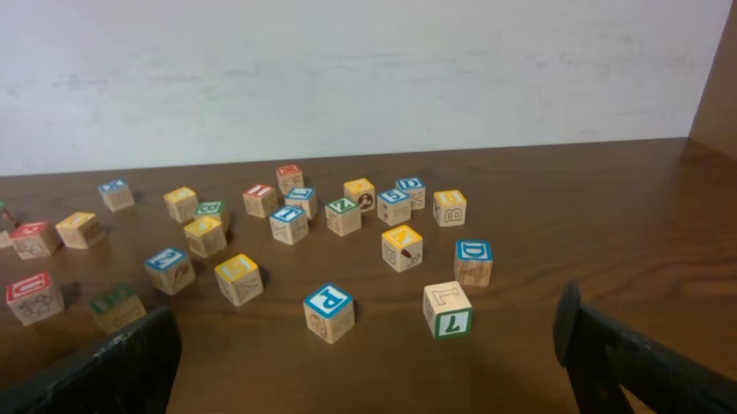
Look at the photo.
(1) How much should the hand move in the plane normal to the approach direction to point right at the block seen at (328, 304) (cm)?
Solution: Left: 3.0 centimetres; down: 12.3 centimetres.
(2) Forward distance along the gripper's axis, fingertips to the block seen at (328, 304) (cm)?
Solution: 16.4 centimetres.
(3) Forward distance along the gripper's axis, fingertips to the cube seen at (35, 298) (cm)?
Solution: 18.9 centimetres.
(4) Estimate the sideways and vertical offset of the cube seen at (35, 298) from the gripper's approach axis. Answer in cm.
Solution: Left: 29.2 centimetres; down: 13.9 centimetres.
